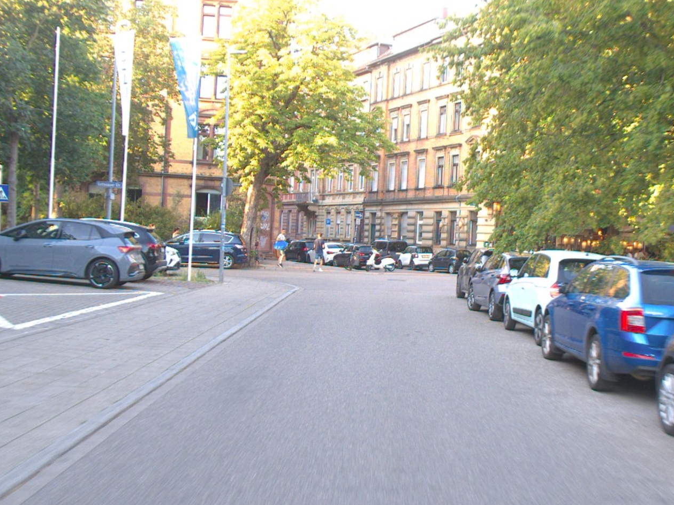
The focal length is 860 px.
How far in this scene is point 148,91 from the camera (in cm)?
4347

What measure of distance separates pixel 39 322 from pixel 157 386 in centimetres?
542

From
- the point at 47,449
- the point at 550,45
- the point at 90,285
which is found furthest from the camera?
the point at 90,285

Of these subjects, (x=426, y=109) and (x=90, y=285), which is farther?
(x=426, y=109)

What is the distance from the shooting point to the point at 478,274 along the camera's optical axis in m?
21.1

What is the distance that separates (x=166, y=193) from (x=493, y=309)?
1420 inches

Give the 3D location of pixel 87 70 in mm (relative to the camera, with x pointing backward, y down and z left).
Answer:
(-28764, -5658, 8121)

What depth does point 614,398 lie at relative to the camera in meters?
9.28

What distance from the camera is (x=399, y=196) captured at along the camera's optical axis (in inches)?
2581

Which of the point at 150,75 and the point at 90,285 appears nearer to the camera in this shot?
the point at 90,285

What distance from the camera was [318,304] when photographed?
21422 mm

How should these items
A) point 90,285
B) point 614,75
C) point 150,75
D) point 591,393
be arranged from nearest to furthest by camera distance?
point 591,393
point 614,75
point 90,285
point 150,75

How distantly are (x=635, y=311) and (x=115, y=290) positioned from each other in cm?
1501

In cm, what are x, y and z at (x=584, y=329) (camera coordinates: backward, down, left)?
(-1057, 91, -307)

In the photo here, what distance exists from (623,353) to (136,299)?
42.3 ft

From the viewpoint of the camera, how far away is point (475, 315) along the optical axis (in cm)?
1958

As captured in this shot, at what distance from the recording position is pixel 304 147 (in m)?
39.8

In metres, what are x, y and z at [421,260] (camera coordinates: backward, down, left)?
(-55.67, 0.53, -5.47)

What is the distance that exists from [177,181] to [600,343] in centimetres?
4447

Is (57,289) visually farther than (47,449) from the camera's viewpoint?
Yes

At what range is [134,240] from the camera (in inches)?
856

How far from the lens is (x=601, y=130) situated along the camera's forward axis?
17.2 metres

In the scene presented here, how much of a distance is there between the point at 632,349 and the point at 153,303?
12.2 meters
